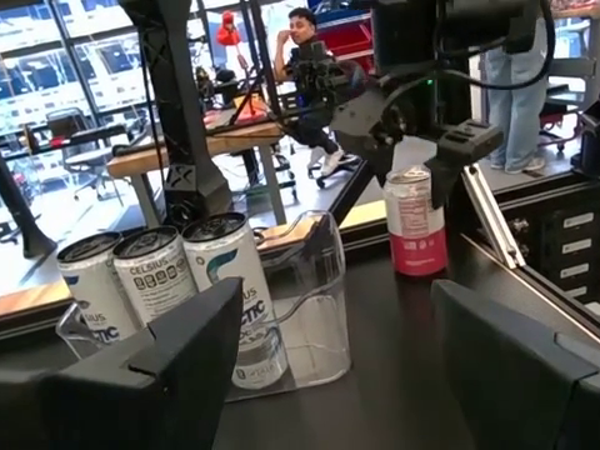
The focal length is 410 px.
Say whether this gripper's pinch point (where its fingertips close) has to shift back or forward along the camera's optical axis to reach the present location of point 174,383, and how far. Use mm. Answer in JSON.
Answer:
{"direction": "back", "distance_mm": 46}

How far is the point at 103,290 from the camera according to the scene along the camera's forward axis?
1.096 ft

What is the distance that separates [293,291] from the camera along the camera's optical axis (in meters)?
0.522

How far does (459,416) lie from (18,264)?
3918mm

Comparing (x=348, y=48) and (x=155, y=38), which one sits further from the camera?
(x=348, y=48)

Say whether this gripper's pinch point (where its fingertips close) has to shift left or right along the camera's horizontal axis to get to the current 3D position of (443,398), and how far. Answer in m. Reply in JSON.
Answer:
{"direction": "right", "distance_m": 0.107}

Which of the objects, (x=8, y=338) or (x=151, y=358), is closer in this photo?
(x=151, y=358)

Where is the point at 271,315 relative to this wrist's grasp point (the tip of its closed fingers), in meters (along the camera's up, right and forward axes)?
(-0.059, -0.035, 0.243)

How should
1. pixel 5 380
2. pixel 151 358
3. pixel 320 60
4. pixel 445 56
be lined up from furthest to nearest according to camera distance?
pixel 320 60 > pixel 445 56 > pixel 151 358 > pixel 5 380

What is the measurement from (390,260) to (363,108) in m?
0.231

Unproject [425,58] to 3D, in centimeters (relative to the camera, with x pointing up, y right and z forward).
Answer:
(14.7, 11.0, 35.5)

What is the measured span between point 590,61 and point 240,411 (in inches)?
119.84

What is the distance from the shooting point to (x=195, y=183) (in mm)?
471

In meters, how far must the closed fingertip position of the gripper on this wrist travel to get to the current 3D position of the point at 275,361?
0.276

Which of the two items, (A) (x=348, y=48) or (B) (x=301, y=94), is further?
(A) (x=348, y=48)

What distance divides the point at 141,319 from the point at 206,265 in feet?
0.258

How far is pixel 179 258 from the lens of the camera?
0.324 m

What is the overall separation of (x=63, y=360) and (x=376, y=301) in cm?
38.6

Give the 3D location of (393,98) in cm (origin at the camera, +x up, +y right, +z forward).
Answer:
(11.3, 8.3, 36.2)

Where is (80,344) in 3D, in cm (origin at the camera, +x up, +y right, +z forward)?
(-10.3, -19.0, 34.8)

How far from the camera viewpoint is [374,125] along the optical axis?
0.366 meters

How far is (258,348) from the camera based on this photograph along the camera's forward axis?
351 mm

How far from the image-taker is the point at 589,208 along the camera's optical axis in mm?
569

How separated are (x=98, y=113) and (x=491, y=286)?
4420 millimetres

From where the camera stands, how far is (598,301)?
0.622 m

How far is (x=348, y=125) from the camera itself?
15.03 inches

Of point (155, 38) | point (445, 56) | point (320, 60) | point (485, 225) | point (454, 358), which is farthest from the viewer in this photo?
point (320, 60)
